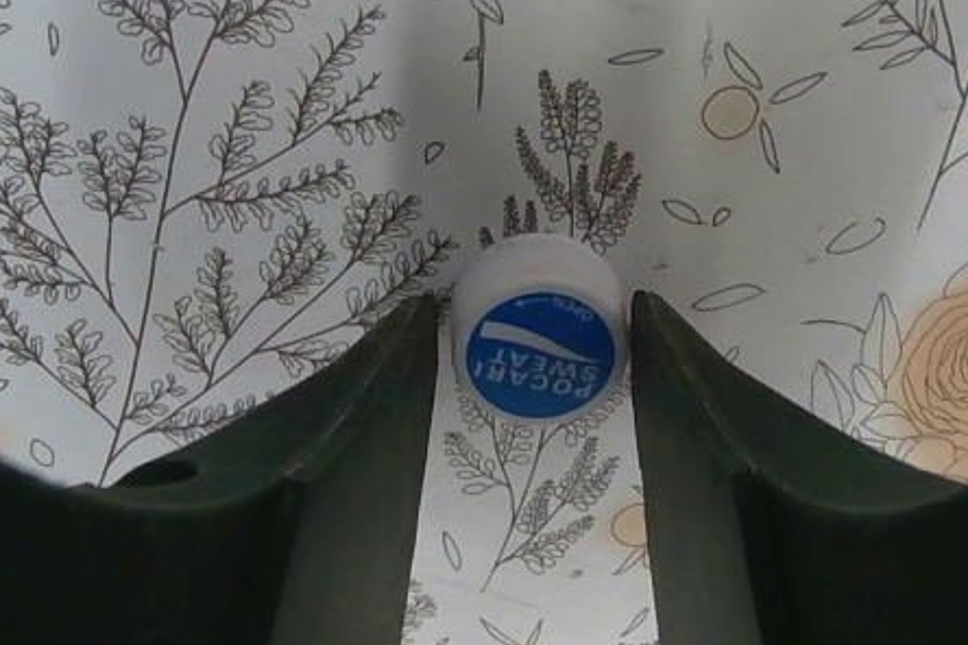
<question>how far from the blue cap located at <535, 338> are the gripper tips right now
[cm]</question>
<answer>1.3 centimetres</answer>
